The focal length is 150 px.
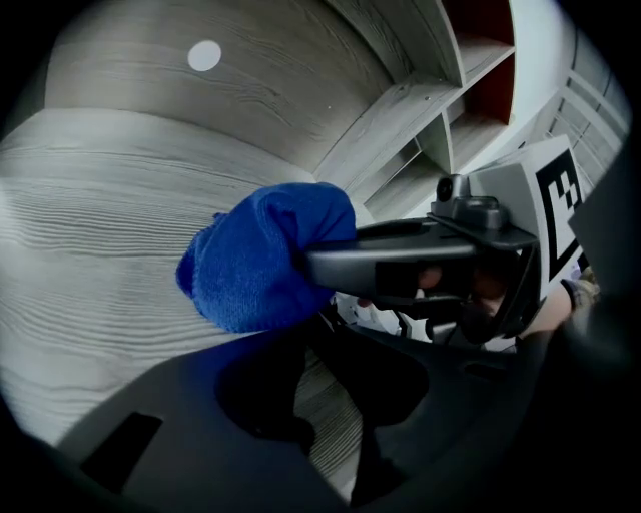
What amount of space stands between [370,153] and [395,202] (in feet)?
0.875

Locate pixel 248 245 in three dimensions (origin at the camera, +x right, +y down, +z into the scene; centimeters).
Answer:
(-3.2, -0.4, 6.4)

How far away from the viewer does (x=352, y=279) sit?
0.237ft

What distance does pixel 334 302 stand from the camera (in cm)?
13.5

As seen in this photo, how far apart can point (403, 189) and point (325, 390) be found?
1.751ft

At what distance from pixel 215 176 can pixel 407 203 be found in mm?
492

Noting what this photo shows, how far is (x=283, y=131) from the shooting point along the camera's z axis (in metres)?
0.238

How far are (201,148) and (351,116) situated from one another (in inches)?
11.23

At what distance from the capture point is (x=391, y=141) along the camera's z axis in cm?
20.8

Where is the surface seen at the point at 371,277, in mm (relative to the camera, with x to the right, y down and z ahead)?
(24, 10, 68)

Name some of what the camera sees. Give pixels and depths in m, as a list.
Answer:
- cloth (261, 255): 0.064 m

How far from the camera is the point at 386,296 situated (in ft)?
0.226

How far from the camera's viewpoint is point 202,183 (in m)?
0.120

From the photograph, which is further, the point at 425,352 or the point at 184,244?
the point at 184,244

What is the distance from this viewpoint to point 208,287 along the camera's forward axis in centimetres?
5.8

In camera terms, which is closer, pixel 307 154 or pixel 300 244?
pixel 300 244

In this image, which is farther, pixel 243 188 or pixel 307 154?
pixel 307 154

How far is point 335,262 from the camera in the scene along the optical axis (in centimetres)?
7.2
